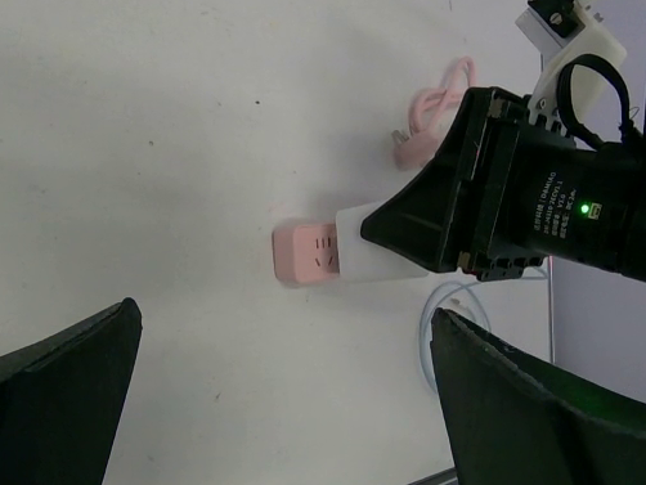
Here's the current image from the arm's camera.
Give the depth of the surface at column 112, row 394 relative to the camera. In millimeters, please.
125
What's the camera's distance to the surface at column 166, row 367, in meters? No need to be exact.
0.32
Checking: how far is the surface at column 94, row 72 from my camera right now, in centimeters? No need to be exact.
31
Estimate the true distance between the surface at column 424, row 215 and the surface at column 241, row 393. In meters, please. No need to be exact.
0.18
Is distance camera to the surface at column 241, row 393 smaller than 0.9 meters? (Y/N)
Y
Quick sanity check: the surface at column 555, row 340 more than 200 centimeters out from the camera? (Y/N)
N
